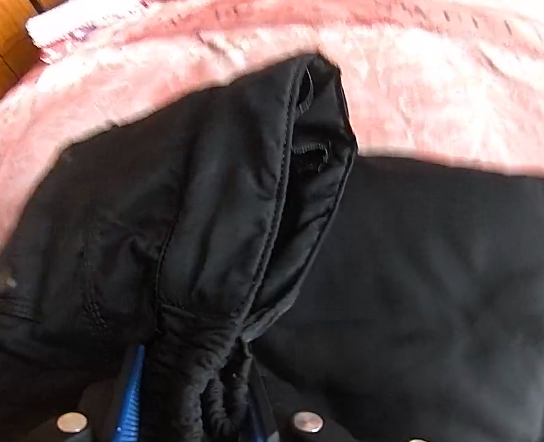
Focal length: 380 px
Estimate the camera's range to the spot at 312,28. Use a full sentence.
In camera coordinates, the spot at 312,28 has a depth of 41.4 centimeters.

Camera-to-spot at 117,19 range? Use a full sentence.
From the viewpoint of this photo, the spot at 117,19 is 66.7 centimeters away.

Does the spot at 28,98 lie farther from the camera than the spot at 470,93?
yep

Has the spot at 456,1 got more than 28 centimeters of space between it and the camera?
yep

I'm wondering how far the spot at 37,19 is from the spot at 470,93. Use a full sentence.
A string stretched from the spot at 470,93 to the spot at 37,19 would measure 83.1 centimeters.

What is the true 3D distance from the spot at 117,19 to the spot at 456,1? Use a full sentence.
The distance from the spot at 117,19 to the spot at 456,1 is 64.3 centimeters.

